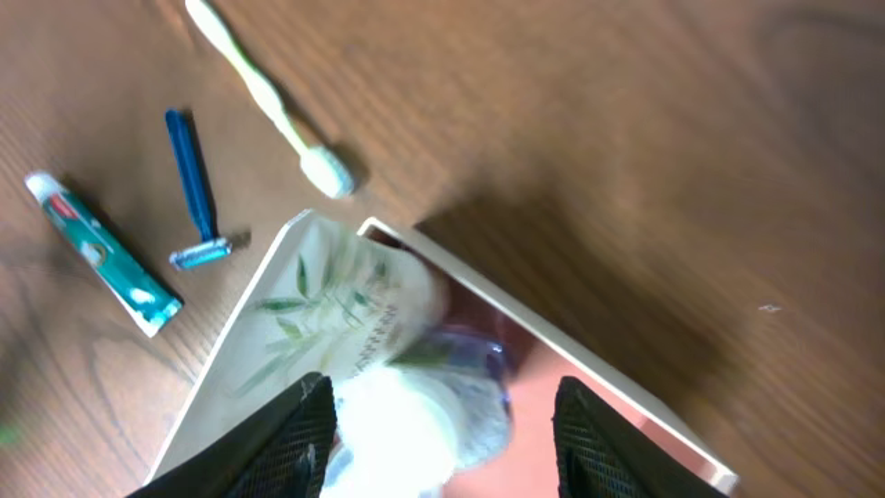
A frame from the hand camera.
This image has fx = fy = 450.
Scrolling through this picture from its lower end, which of the toothbrush at (324, 168) or the blue razor at (216, 246) do you come across first? Answer: The blue razor.
Cropping away the lower part of the picture bit by bit, which of the toothbrush at (324, 168) or the blue razor at (216, 246) is the last to remain? Answer: The toothbrush.
Suppose the blue razor at (216, 246) gets nudged to the left in the picture; would it end up more centred? Answer: No.
